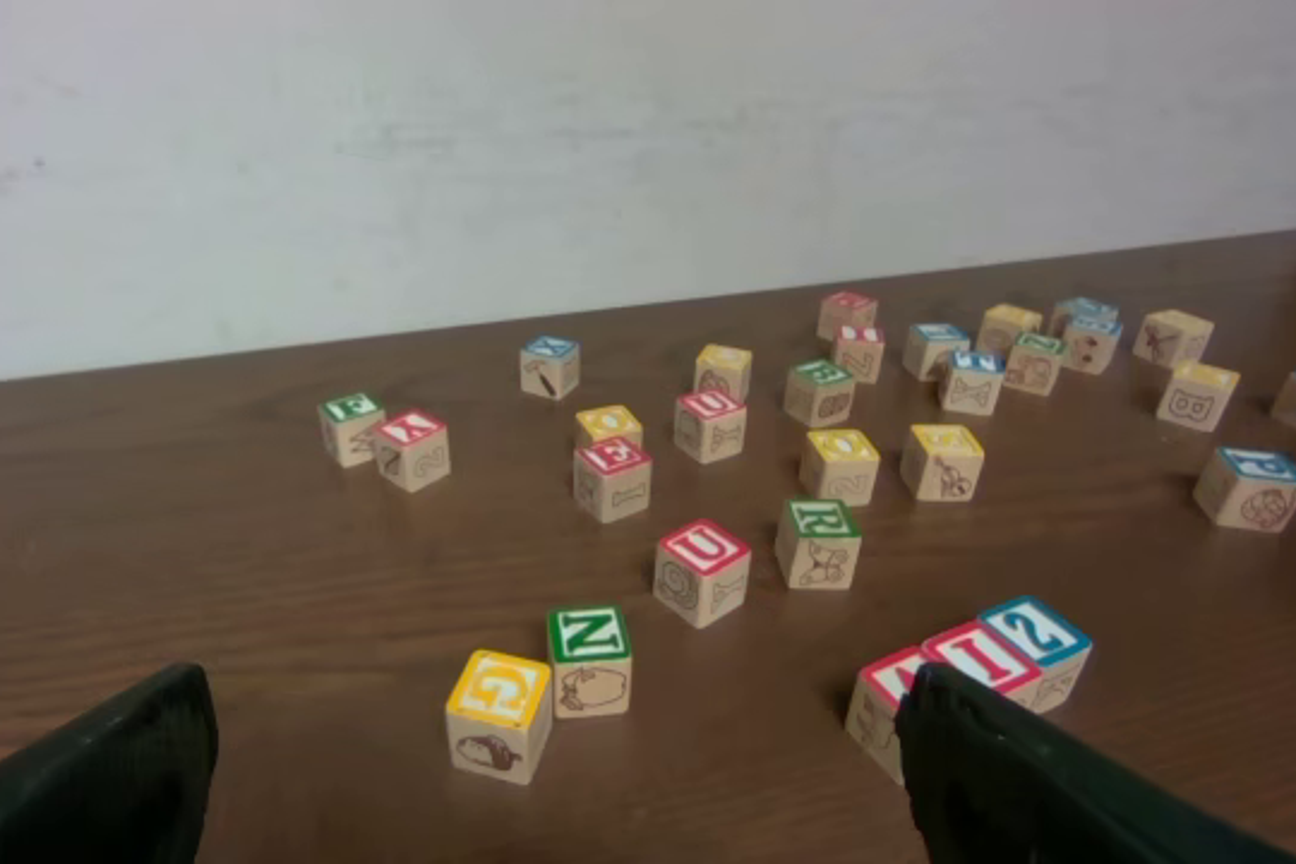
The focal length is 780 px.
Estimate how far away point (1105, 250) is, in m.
0.765
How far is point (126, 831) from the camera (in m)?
0.081
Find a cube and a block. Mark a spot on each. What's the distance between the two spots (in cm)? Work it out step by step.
Cube: at (1251, 488), depth ≈ 37.7 cm
Block: at (500, 716), depth ≈ 26.1 cm
Gap in the image plane ≈ 36.6 cm
Depth gap = 37.7 − 26.1 = 11.6 cm
Distance = √(gap in the image plane² + depth gap²) = √(36.6² + 11.6²) = 38.4 cm
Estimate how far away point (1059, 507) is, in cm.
40.7
